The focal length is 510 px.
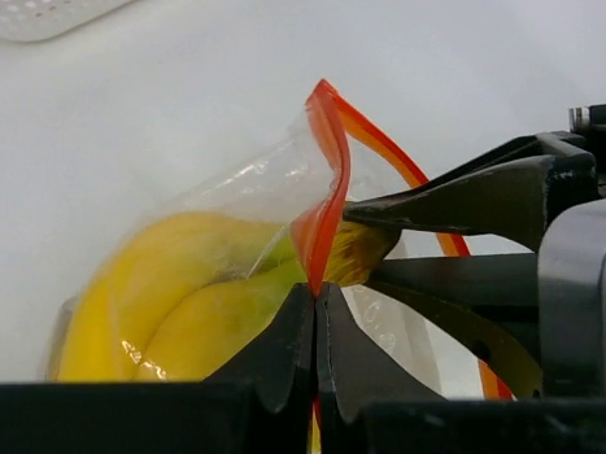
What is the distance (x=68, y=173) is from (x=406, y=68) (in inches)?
11.45

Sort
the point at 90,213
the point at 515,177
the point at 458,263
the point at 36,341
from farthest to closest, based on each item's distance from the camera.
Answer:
the point at 90,213 > the point at 36,341 > the point at 458,263 > the point at 515,177

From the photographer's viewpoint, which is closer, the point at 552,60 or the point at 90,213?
the point at 90,213

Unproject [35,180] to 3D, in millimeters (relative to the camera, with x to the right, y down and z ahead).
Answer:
(-196, -34, 372)

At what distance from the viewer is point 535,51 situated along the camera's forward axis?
1.536 feet

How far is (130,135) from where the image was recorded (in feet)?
1.288

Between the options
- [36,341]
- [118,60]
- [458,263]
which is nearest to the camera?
[458,263]

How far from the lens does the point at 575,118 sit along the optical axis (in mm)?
173

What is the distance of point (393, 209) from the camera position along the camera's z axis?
0.178 metres

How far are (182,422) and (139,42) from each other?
439 mm

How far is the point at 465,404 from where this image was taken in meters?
0.033

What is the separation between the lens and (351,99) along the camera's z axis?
427 millimetres

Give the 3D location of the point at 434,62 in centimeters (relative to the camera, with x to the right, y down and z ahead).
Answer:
(11.7, -14.6, 44.9)

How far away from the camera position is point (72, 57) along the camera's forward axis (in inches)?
16.05

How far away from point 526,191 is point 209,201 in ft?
0.962

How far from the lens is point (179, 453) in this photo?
3.2 centimetres

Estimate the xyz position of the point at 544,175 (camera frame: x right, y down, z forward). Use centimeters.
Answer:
(5.2, -1.1, 10.7)

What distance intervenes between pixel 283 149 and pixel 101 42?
175mm

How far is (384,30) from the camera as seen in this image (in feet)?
1.489

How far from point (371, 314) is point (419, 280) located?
0.195 m

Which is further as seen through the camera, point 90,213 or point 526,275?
point 90,213

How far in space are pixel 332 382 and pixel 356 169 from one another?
0.338 m
